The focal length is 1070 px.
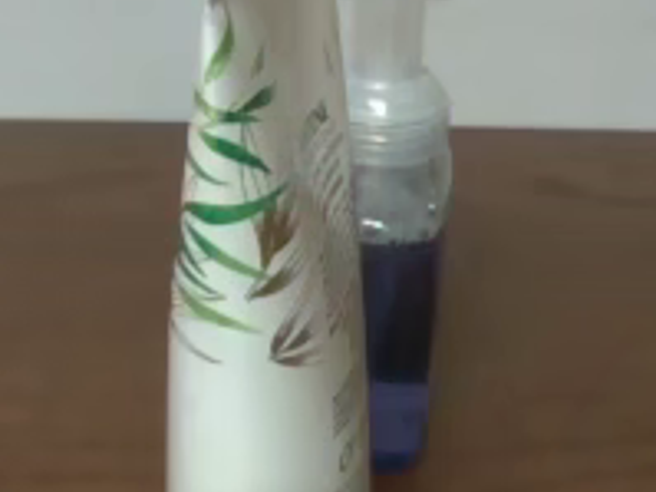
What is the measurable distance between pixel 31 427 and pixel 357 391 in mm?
194

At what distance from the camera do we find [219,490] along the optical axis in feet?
0.704

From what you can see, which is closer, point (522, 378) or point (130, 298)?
point (522, 378)

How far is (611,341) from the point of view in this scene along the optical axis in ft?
1.451

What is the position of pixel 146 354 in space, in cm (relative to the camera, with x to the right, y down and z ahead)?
(-7.1, 4.3, 41.7)

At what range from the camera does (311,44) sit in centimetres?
18.2

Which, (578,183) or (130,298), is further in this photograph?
(578,183)

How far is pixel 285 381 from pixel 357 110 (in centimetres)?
13.9

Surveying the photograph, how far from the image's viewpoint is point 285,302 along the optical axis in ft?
0.639

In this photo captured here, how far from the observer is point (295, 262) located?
19.2cm

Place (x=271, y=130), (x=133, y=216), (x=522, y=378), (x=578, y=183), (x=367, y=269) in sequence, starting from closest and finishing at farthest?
(x=271, y=130) < (x=367, y=269) < (x=522, y=378) < (x=133, y=216) < (x=578, y=183)

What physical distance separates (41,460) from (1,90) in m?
0.294

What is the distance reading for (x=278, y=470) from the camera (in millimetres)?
211

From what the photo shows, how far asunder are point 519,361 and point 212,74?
0.923ft

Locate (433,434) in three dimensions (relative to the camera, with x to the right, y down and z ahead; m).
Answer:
(0.038, 0.068, 0.384)

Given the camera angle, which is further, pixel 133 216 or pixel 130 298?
pixel 133 216

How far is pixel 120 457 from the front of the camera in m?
0.365

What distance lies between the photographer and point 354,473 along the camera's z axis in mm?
224

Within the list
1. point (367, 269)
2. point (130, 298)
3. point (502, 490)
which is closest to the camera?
point (367, 269)

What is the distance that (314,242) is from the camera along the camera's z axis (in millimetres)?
194

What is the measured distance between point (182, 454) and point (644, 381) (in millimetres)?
252

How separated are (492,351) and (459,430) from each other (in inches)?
2.14

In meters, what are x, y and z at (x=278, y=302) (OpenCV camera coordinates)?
(-0.009, 0.010, 0.194)
